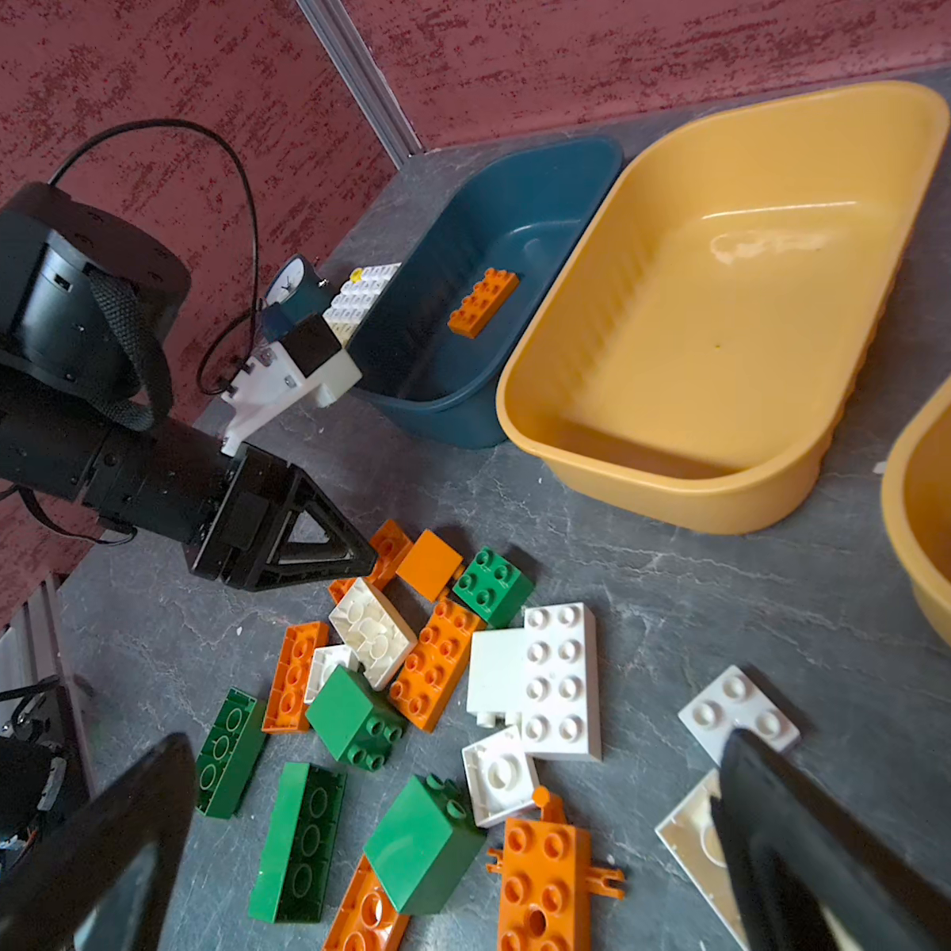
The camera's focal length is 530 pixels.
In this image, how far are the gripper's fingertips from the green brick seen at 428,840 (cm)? 17.1 centimetres.
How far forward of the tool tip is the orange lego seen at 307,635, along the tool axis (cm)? 21.9 centimetres.
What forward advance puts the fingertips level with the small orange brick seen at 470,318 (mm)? 391 millimetres.
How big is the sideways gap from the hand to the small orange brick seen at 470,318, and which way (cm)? Right 1.5 centimetres.
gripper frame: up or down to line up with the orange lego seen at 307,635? Down.
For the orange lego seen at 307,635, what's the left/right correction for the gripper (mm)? Left 100 millimetres.
